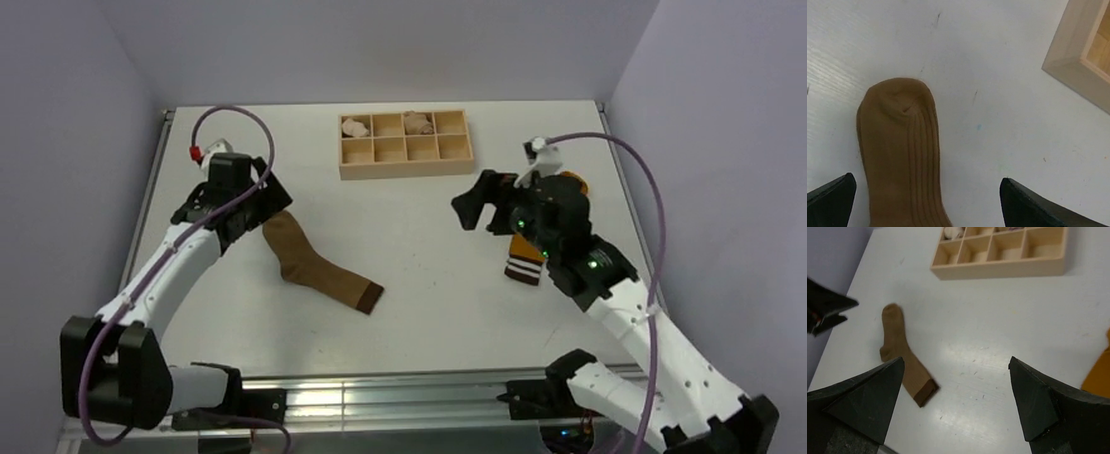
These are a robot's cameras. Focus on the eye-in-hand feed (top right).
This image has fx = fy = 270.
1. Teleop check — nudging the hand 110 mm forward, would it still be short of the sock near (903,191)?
No.
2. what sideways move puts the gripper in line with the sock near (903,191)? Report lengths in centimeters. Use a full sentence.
Seen from the wrist camera, the sock near (903,191) is offset from the fingertips by 2.8 cm to the left.
